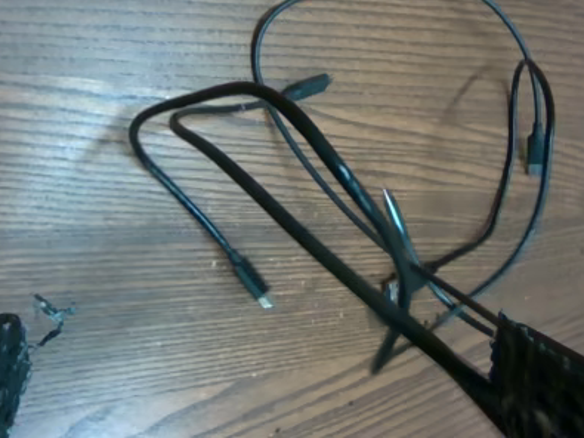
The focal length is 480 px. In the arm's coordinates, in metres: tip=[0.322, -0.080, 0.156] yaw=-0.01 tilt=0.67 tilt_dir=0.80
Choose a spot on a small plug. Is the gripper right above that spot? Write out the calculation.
Small plug: at (253, 283)
Going straight down, the gripper lands at: (105, 239)
Offset right in the image ≈ 0.082 m
Offset up in the image ≈ -0.029 m
Image right, in the arm's axes = (cos(yaw), sin(yaw)) = (cos(-0.01), sin(-0.01)) = (1.000, -0.010)
Image up, in the arm's axes = (-sin(yaw), cos(yaw)) = (0.010, 1.000)
Move = offset right × image right + offset up × image up = 0.082 × (1.000, -0.010) + (-0.029) × (0.010, 1.000) = (0.082, -0.030) m
Target = tip + move = (0.322, -0.080) + (0.082, -0.030) = (0.404, -0.110) m
Length of the move = √(0.082² + (-0.030)²) = 0.087 m
Lined up (within 0.02 m)? 0.087 ≥ 0.02, so no
